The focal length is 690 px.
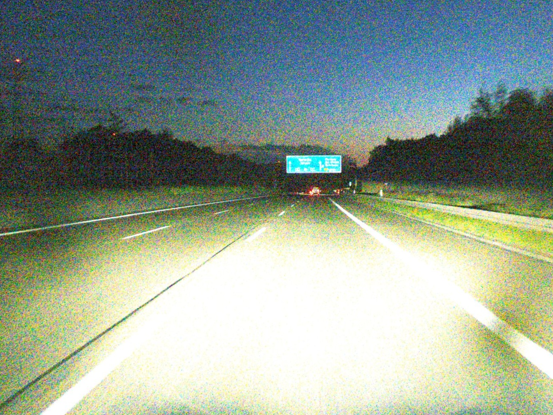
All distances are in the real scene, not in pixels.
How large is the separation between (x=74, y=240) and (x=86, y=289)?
8767 millimetres

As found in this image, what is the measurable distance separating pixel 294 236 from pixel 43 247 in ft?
24.9

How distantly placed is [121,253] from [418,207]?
23.4 meters

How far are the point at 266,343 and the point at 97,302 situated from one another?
320 centimetres

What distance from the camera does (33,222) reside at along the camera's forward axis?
83.6 ft

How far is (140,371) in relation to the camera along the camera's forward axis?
19.1ft

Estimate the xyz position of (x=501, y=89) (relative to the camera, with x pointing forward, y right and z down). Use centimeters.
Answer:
(3744, 1245, -625)

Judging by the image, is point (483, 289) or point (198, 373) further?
point (483, 289)

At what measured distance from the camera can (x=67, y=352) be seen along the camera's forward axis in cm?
646

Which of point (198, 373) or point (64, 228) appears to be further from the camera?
point (64, 228)

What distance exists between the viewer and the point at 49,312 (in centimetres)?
848

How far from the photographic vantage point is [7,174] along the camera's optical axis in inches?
998

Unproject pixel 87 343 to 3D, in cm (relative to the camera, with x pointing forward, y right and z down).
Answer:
(686, -181, 125)

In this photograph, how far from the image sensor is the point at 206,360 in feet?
20.5

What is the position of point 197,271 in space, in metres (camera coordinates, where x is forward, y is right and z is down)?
(12.40, -1.38, 1.08)

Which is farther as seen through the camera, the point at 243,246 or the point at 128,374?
the point at 243,246

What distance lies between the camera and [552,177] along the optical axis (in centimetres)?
2376

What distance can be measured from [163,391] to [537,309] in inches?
213

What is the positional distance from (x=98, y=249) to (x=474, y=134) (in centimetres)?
2450

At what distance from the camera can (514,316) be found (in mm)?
8325

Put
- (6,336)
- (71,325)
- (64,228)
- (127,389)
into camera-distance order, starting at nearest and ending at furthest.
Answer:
(127,389)
(6,336)
(71,325)
(64,228)

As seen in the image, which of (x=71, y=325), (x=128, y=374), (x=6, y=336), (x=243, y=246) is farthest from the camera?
(x=243, y=246)

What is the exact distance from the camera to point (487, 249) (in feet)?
57.0
